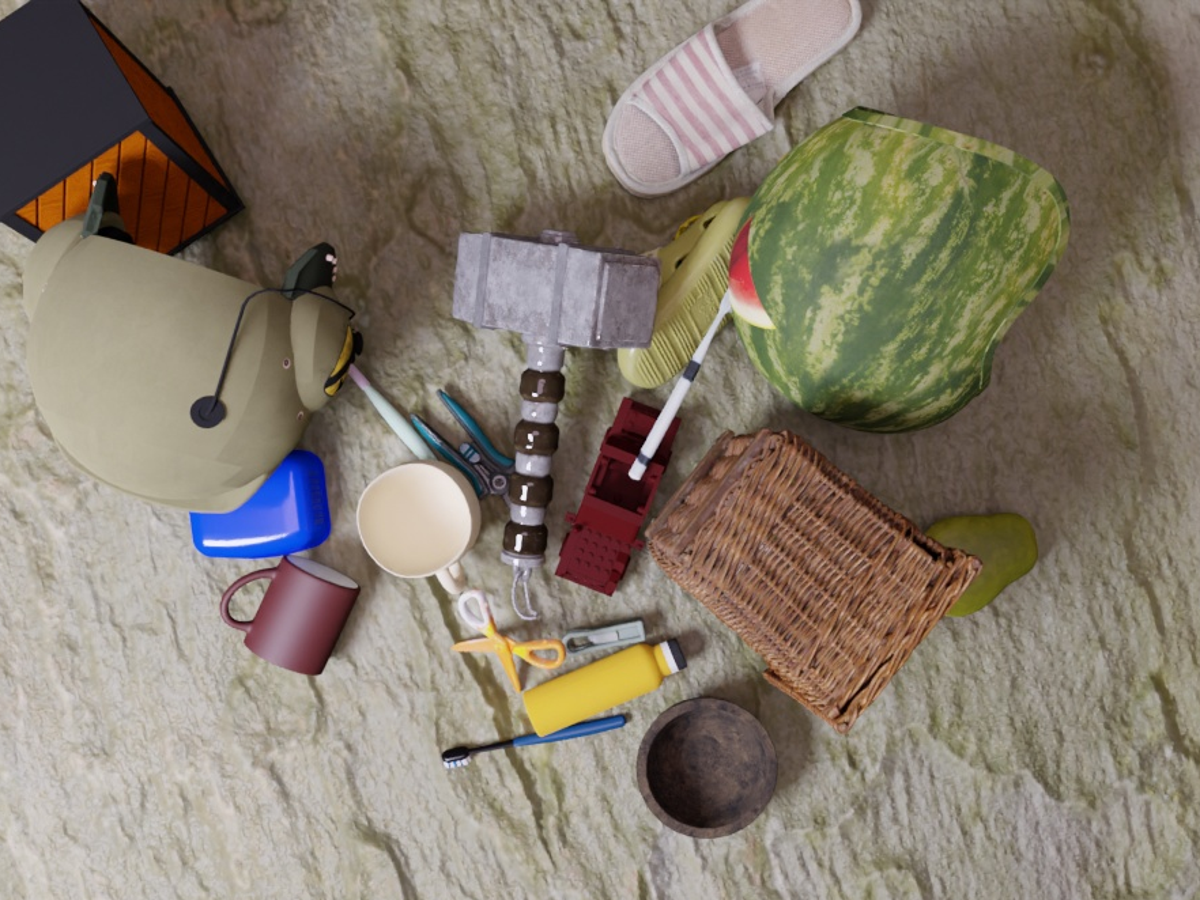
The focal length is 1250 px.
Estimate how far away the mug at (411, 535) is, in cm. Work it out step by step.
Opposite edges: (450, 466), (451, 593)
True span ≈ 10.9 cm
Span in the image = √((451 − 450)² + (593 − 466)²) = 127 px
Distance from the camera = focal length × true span / span in the image = 1250 × 10.9 / 127 = 107.3 cm
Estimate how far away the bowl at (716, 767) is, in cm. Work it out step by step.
Opposite edges: (636, 767), (778, 767)
True span ≈ 12.5 cm
Span in the image = 778 − 636 = 142 px
Distance from the camera = focal length × true span / span in the image = 1250 × 12.5 / 142 = 110.0 cm
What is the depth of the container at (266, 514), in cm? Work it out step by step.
Opposite edges: (195, 549), (325, 470)
True span ≈ 13.3 cm
Span in the image = √((325 − 195)² + (549 − 470)²) = 152 px
Distance from the camera = focal length × true span / span in the image = 1250 × 13.3 / 152 = 109.4 cm
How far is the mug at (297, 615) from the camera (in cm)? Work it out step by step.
Opposite edges: (228, 586), (338, 641)
True span ≈ 10.6 cm
Span in the image = √((338 − 228)² + (641 − 586)²) = 123 px
Distance from the camera = focal length × true span / span in the image = 1250 × 10.6 / 123 = 107.7 cm
